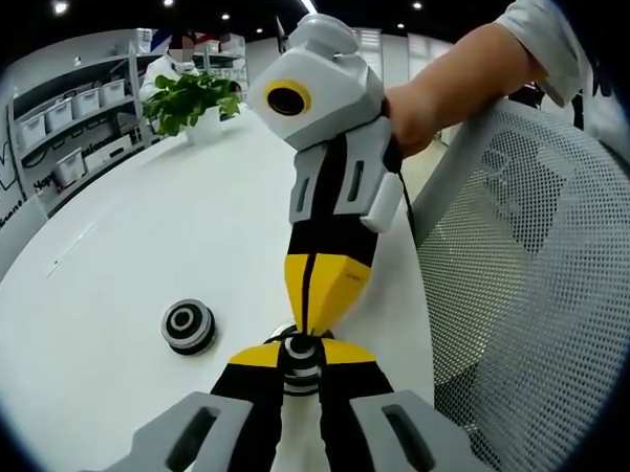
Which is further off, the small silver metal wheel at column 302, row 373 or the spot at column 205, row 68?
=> spot at column 205, row 68
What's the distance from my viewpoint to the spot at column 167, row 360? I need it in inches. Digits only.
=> 4.7
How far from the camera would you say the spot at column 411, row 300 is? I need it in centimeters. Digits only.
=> 16.3
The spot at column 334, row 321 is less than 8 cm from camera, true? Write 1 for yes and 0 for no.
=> 0
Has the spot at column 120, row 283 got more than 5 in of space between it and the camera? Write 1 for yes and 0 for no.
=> 1
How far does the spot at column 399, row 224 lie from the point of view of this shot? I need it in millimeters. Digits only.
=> 247
